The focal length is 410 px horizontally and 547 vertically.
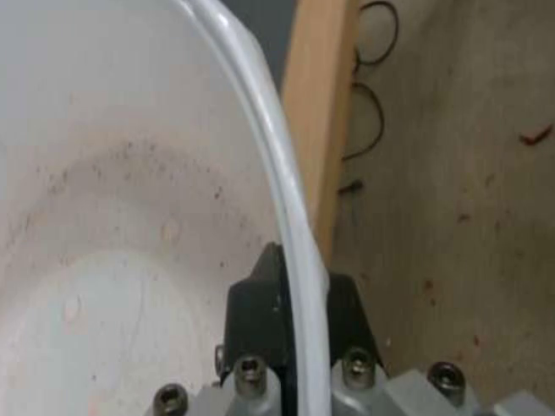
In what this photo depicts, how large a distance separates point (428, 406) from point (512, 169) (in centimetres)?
102.3

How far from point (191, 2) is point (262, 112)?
3.5 cm

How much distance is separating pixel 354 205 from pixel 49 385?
98.8 cm

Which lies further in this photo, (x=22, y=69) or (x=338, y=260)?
(x=338, y=260)

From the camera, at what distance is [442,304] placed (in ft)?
3.045

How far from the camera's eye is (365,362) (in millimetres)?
93

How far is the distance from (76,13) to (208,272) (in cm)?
8.9

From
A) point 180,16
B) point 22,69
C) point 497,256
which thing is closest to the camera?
point 180,16

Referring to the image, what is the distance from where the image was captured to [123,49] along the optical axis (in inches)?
6.16

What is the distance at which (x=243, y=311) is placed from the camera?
106 millimetres

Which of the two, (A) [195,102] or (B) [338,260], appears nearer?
(A) [195,102]

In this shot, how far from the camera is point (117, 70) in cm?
16.3

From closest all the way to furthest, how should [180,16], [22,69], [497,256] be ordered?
[180,16]
[22,69]
[497,256]

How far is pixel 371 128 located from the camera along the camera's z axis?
3.877 ft

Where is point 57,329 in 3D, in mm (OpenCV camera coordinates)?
(-100, 41, 180)

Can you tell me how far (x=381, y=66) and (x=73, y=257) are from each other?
1.177m

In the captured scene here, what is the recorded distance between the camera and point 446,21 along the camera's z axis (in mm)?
1200

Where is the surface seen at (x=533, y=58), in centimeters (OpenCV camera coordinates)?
(60.5, -26.4, 103.8)

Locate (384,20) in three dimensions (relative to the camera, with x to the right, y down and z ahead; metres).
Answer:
(0.321, -0.423, 1.303)

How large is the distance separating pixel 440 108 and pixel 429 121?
0.036 meters

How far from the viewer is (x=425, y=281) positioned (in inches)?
37.93

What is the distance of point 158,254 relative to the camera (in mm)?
174

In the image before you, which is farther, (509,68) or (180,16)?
(509,68)
